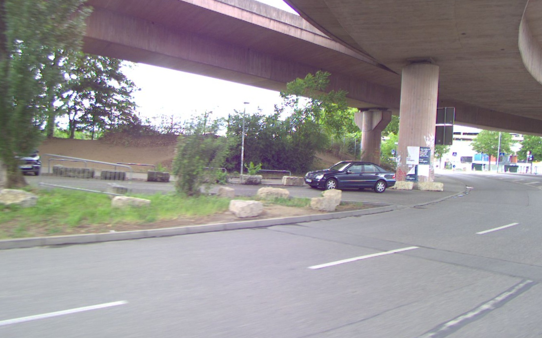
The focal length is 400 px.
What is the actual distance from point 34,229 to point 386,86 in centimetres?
4013

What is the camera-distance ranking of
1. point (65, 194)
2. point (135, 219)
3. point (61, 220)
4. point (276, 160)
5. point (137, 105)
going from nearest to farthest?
1. point (61, 220)
2. point (135, 219)
3. point (65, 194)
4. point (276, 160)
5. point (137, 105)

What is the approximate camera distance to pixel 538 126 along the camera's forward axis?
55.4m

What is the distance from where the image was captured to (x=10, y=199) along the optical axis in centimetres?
877

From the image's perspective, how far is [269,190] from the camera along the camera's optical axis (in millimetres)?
14392

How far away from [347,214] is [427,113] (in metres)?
14.3

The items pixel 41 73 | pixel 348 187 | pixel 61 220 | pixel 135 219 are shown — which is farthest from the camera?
pixel 348 187

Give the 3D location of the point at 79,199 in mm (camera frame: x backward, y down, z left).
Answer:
(-10112, 786, 5042)

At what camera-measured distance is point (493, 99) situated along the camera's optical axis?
119 feet

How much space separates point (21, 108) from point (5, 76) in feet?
3.08

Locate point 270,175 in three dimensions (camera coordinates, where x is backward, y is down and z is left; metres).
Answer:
(-24.63, 0.38, 0.06)

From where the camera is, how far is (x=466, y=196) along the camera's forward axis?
779 inches

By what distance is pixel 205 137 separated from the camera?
12484 millimetres

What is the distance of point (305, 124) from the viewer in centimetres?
2826

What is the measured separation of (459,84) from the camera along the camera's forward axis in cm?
3135

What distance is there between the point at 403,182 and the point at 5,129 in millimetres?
19455

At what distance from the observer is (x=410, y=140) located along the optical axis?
80.7ft

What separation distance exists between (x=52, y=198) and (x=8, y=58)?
4032mm

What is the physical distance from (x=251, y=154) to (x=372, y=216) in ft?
45.6

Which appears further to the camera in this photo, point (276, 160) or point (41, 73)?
point (276, 160)

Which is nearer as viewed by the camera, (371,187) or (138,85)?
(371,187)

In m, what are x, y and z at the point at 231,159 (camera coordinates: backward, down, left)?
(-25.00, -0.54, 2.52)
